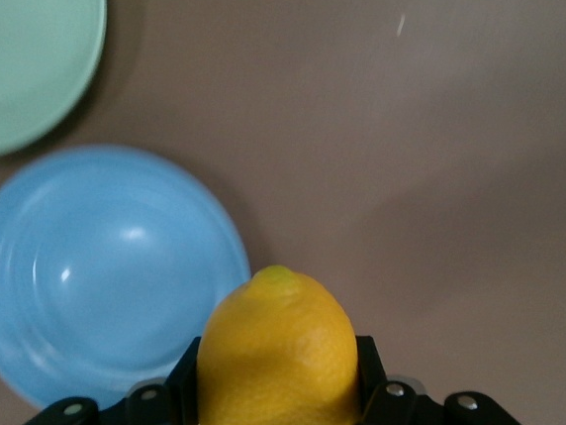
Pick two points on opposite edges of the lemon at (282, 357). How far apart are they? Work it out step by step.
Physical span ~ 5.3 cm
Edges: (198, 357), (356, 357)
Apparent span = 356 - 198 = 158 px
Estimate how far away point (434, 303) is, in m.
0.29
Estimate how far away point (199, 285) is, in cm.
26.7
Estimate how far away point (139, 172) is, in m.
0.26
